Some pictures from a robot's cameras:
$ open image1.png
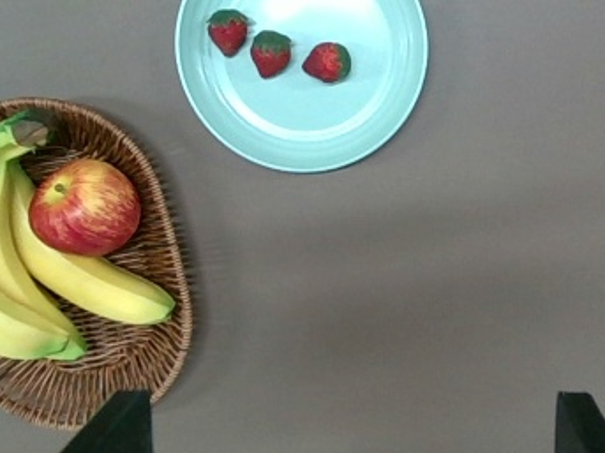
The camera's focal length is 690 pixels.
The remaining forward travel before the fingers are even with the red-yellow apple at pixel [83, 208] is 34.2 cm.
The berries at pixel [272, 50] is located 40.4 cm from the end effector's fingertips.
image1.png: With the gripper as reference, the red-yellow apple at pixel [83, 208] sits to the left.
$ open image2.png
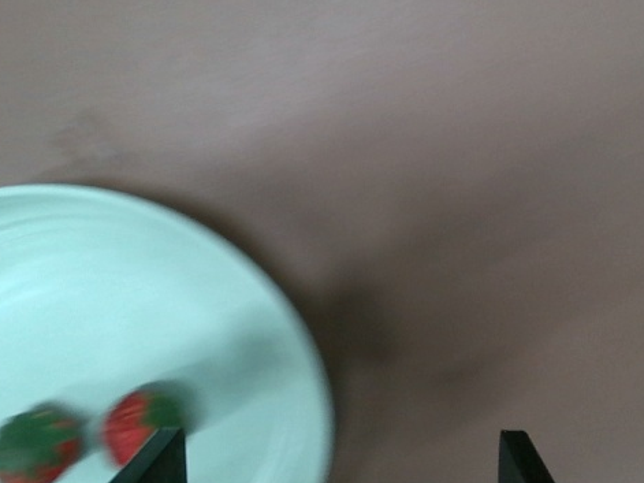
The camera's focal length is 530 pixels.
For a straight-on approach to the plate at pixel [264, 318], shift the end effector 3.6 cm to the left and 2.6 cm up.
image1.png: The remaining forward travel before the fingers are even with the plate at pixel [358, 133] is 39.8 cm.
